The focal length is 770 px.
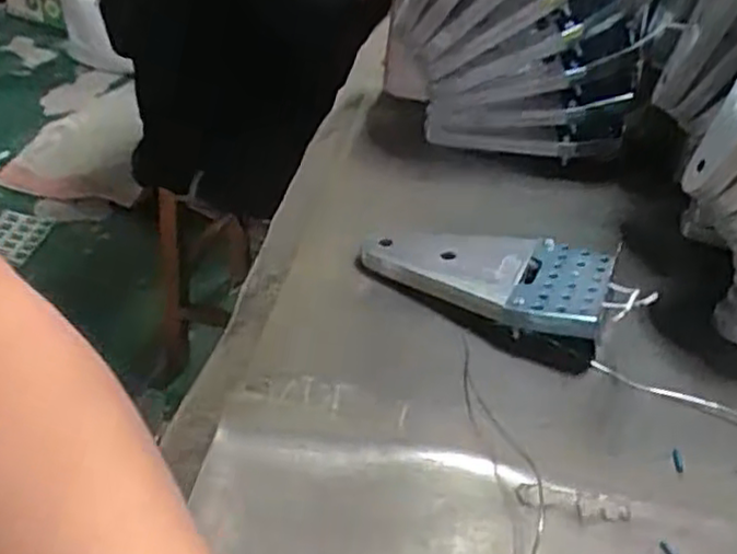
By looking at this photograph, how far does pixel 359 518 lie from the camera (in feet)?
0.958

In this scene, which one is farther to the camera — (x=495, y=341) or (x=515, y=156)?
(x=515, y=156)

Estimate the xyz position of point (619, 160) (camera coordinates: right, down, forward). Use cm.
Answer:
(17.2, -8.0, 52.6)

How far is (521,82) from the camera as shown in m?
0.509

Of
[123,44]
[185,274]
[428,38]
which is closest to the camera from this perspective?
[428,38]

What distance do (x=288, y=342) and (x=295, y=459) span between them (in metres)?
0.082

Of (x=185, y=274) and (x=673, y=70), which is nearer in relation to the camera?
(x=673, y=70)

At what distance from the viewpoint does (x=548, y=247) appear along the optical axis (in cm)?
41.6

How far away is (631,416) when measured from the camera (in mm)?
356

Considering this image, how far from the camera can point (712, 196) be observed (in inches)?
14.95

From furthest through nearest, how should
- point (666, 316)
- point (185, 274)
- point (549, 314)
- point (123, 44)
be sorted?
1. point (185, 274)
2. point (123, 44)
3. point (666, 316)
4. point (549, 314)

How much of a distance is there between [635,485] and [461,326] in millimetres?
113

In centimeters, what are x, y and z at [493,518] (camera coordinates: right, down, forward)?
(4.8, 9.3, 29.6)

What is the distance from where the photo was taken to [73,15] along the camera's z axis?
2201 millimetres

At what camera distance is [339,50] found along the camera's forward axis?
1018 millimetres

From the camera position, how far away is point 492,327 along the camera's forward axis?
1.263 feet

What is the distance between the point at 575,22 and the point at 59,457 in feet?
1.307

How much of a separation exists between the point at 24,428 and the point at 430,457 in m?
0.155

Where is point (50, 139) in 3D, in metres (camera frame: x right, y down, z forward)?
(-0.819, -0.354, 1.975)

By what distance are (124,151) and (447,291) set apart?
5.143 ft

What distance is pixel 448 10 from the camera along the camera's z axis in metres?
0.496

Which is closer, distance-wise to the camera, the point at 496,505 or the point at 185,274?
the point at 496,505

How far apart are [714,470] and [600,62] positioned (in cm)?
27.4
